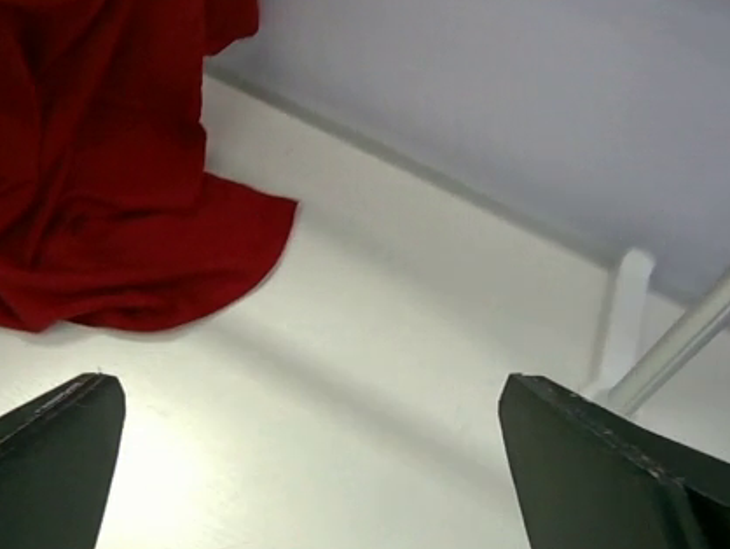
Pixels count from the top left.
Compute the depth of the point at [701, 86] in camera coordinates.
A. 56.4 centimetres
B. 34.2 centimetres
A

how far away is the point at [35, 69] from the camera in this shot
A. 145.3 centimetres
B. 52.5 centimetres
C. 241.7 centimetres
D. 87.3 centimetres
B

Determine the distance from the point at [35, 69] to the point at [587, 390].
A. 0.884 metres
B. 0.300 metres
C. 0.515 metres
C

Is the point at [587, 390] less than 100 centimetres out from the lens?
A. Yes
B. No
A

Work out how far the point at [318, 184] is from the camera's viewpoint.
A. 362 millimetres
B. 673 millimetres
B

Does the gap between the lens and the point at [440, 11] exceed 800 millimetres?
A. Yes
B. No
B

